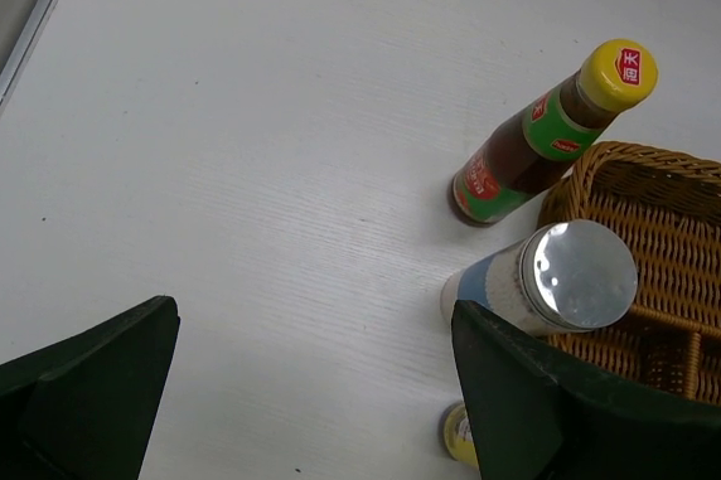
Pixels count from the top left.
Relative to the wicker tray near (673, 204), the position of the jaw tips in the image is lower.
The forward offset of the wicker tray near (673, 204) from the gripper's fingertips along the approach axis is 0.213 metres.
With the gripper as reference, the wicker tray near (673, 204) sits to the right.
